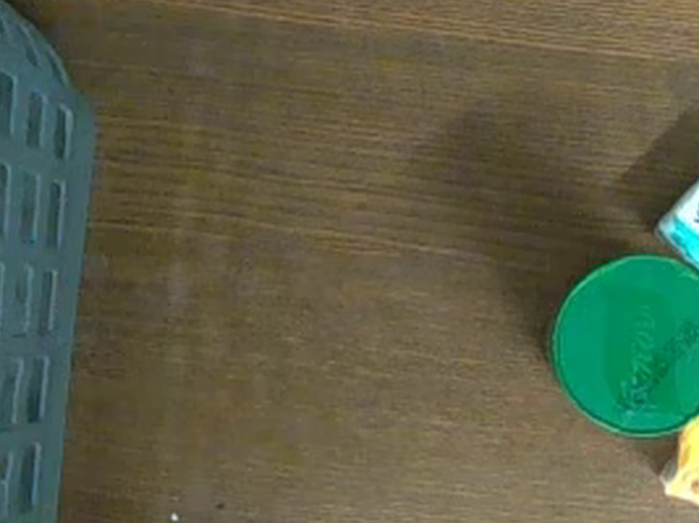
3D distance between pixel <202, 477> and pixel <260, 194>:
5.3 in
estimated 3D distance, pixel <519, 27> to pixel <430, 50>:
1.7 in
camera range to pixel <304, 273>:
16.1 in
front-most of pixel <519, 27>, pixel <1, 53>:
Pixel <1, 53>
camera range to pixel <430, 50>:
15.9 in
